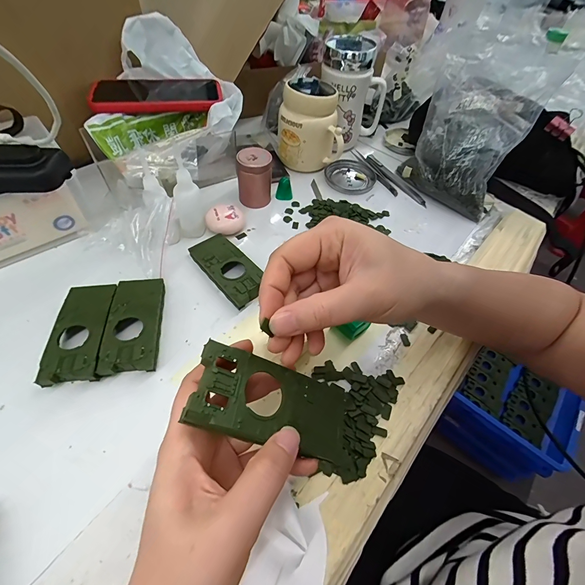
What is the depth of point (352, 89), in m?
0.454
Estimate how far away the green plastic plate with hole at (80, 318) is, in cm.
29.8
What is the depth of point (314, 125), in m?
0.425
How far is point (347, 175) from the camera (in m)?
0.487
